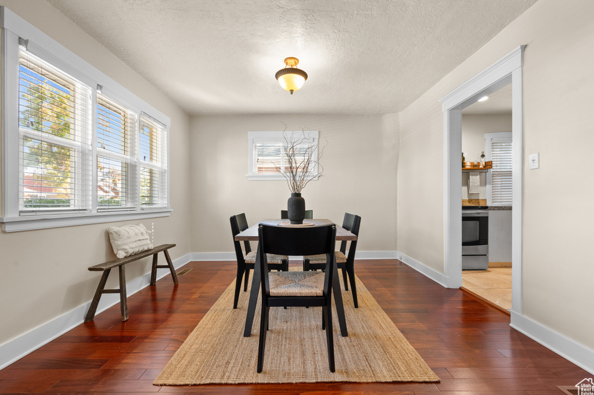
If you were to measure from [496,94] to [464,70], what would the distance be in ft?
4.32

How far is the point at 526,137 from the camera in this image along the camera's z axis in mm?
2171

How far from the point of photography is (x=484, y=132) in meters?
4.80

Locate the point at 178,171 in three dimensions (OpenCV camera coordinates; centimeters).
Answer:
(-190, -41, 434)

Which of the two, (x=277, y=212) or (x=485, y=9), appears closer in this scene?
(x=485, y=9)

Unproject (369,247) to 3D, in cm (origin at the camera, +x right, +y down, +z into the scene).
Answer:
(128, 89, 484)

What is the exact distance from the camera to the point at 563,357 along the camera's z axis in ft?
5.94

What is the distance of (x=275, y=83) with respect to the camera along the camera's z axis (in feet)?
11.5

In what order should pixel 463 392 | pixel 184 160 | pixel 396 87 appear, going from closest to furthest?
pixel 463 392, pixel 396 87, pixel 184 160

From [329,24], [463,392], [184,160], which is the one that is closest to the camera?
[463,392]

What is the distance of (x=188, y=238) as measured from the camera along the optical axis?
472 cm

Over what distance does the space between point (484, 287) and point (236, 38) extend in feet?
12.6

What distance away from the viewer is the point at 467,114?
4.78 metres

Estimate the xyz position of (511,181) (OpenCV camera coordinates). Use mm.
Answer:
(3853, -287, 4967)

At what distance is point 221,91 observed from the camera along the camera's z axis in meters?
3.74

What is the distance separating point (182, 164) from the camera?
451 cm

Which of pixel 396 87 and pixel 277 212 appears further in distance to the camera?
pixel 277 212

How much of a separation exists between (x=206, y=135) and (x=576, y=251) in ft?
15.7

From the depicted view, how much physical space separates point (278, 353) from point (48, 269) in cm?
183

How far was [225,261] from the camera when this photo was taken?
4.75 meters

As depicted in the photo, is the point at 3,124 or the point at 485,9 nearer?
the point at 3,124

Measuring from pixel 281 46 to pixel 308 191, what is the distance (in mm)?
2592

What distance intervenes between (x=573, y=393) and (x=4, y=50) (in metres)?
3.90
